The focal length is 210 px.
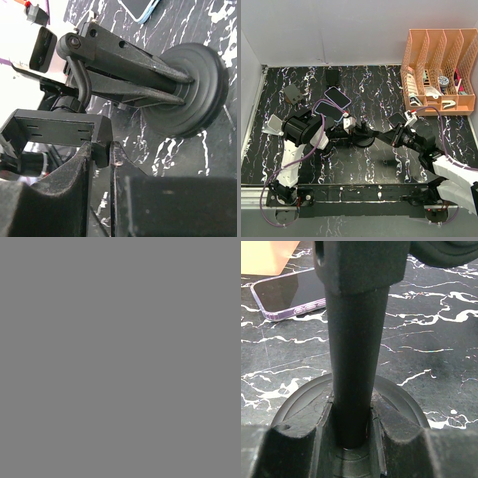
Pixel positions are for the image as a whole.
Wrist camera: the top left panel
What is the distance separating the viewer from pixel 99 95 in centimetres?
25.1

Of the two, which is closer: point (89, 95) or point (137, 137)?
point (89, 95)

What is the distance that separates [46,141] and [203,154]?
6.05 inches

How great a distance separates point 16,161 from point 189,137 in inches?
15.40

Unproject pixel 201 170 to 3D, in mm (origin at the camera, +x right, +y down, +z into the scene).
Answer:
(84, 53, 217)

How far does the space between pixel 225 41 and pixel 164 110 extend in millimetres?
95

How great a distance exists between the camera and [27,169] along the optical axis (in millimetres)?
494

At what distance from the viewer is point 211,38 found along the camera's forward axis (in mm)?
237

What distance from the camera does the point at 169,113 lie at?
0.24 meters

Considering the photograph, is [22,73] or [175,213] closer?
[175,213]

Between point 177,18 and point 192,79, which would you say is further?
point 177,18

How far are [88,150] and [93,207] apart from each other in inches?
10.58

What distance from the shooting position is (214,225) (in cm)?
3.0

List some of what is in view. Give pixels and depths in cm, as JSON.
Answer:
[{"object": "cradle", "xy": [51, 130], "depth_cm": 14.9}]

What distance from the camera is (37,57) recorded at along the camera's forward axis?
0.20 meters

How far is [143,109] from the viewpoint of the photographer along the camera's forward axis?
281 mm

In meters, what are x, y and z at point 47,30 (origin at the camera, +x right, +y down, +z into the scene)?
(-0.067, -0.083, 0.200)

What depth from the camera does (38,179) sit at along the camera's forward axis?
1.740 ft
